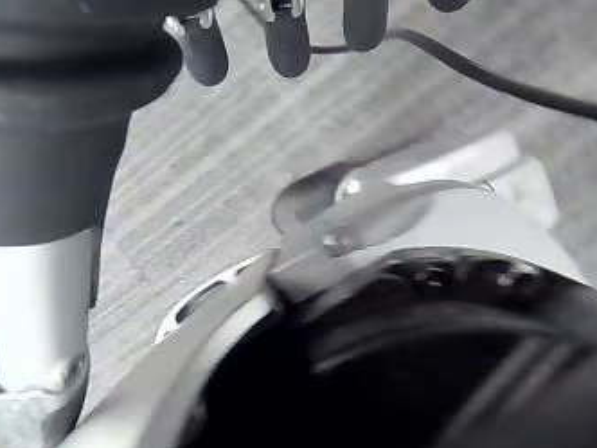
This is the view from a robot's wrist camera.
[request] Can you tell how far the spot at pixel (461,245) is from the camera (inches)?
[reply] approx. 8.6 in
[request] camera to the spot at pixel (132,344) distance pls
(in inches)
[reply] approx. 26.1 in
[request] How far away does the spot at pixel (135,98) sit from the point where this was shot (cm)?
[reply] approx. 8.8 cm
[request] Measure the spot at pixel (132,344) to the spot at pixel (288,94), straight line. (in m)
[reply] approx. 0.359 m
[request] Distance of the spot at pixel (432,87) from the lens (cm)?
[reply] approx. 61.2 cm
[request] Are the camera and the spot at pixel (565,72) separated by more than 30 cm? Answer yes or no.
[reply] yes
